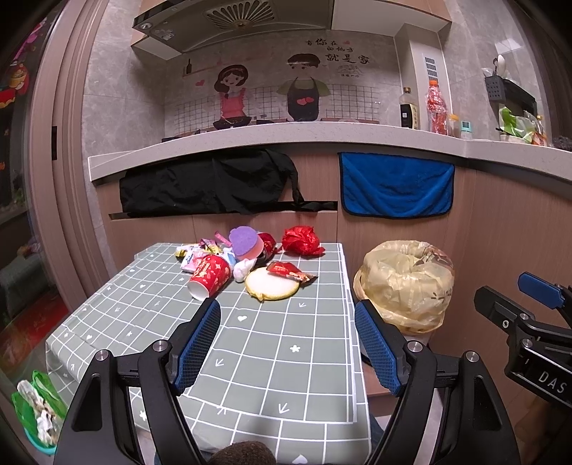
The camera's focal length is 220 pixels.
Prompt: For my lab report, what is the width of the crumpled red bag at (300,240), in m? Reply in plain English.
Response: The crumpled red bag at (300,240) measures 0.092 meters across.

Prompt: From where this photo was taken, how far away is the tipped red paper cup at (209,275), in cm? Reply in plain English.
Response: The distance between the lens and the tipped red paper cup at (209,275) is 39.1 centimeters.

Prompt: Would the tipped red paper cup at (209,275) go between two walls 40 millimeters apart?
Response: No.

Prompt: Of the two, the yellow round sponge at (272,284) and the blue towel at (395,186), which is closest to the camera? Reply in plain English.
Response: Between the yellow round sponge at (272,284) and the blue towel at (395,186), the one closer to the camera is the yellow round sponge.

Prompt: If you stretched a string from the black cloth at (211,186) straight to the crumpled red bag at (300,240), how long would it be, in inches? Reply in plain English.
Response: In the real scene, the black cloth at (211,186) and the crumpled red bag at (300,240) are separated by 11.5 inches, point to point.

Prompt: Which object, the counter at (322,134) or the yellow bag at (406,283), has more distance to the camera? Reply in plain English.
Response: Ranking the counter at (322,134) and the yellow bag at (406,283) by depth, the farther comes out as the counter.

